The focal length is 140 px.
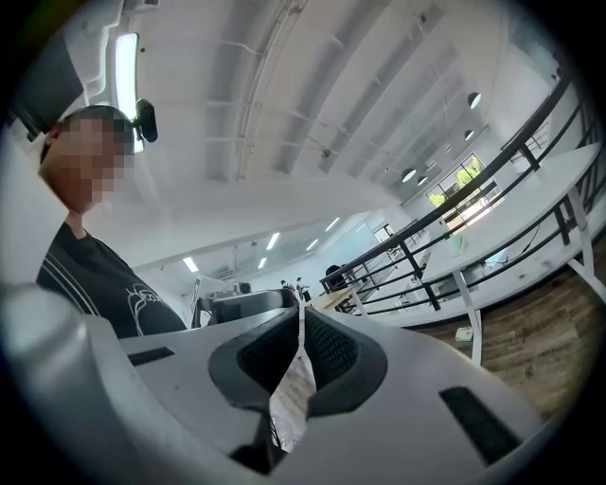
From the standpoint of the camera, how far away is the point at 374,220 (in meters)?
6.505

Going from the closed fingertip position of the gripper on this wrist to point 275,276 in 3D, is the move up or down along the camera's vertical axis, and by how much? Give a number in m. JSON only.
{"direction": "down", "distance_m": 1.675}

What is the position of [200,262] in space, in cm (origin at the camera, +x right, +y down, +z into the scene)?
(-394.6, 84.5, 478.7)

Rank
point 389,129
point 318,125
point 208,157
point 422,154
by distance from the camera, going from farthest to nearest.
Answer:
point 422,154 > point 389,129 > point 318,125 > point 208,157

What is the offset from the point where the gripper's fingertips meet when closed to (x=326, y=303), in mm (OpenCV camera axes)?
(289, 701, 1518)

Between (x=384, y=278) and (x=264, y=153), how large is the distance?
4420mm

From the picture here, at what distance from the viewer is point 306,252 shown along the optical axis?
293.81 inches

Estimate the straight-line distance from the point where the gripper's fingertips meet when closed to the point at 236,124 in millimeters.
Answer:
2645

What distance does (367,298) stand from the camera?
313.3 centimetres

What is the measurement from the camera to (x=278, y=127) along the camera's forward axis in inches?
92.12

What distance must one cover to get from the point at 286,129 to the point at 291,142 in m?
0.343

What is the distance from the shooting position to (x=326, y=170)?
4.246 metres

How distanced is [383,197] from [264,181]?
17.466 feet

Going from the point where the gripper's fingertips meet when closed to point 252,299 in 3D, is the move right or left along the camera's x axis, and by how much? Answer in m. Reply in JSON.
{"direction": "left", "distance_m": 0.046}

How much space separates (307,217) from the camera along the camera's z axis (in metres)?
3.351

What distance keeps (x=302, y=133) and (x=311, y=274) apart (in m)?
6.093

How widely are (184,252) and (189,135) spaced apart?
188.1 cm

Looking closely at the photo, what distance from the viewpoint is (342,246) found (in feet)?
22.991

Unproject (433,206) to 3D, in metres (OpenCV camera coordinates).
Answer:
(6.717, -1.800, 5.741)

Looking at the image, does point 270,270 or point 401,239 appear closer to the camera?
point 401,239

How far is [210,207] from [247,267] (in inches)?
191.59

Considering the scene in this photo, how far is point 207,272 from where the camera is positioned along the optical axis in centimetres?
569.6

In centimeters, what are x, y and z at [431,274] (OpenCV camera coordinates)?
(70.4, 18.3, 61.7)

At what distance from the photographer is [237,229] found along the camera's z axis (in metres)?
2.456

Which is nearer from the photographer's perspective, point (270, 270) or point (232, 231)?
point (232, 231)

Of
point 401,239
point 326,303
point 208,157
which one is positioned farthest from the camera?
point 208,157

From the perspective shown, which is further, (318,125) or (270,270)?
(270,270)
